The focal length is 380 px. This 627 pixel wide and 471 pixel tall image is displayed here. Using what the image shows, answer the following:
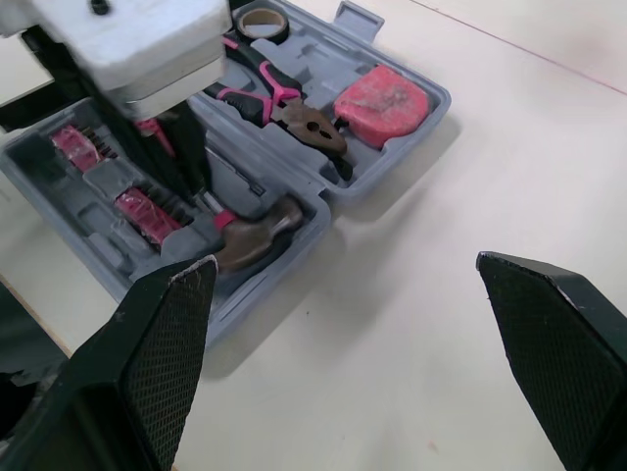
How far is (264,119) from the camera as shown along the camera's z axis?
264 mm

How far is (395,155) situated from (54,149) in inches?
9.12

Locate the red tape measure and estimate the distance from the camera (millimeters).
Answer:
[381,101], 262 millimeters

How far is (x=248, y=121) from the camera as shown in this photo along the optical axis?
266mm

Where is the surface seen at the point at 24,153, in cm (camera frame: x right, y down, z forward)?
(-19.4, -5.5, 25.3)

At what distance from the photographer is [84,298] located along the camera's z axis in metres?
0.22

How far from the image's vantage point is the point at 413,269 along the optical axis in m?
0.23

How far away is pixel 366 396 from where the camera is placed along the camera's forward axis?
0.20 m

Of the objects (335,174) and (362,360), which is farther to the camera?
(335,174)

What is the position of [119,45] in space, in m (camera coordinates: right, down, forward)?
(-0.054, -0.052, 0.104)

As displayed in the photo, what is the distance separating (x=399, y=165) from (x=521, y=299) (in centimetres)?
19.3

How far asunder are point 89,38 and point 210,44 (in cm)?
3.3

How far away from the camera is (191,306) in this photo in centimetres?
8.3

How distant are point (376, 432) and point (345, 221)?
0.12 metres

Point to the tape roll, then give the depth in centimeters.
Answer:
[259,23], 32.5 centimeters

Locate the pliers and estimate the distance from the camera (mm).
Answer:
[285, 99], 273 mm

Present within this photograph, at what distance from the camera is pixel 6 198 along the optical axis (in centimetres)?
25.1

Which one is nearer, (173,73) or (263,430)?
(173,73)

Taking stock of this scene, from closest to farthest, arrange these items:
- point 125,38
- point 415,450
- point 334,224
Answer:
point 125,38 < point 415,450 < point 334,224

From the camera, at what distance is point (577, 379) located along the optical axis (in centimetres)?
6.4
